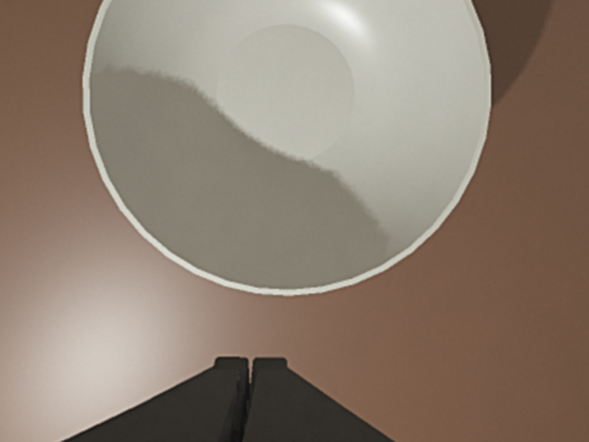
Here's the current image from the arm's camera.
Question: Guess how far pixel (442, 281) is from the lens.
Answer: 35.7 centimetres.

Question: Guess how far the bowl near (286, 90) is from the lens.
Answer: 31.3 centimetres.

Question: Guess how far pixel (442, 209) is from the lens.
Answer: 27.6 centimetres.

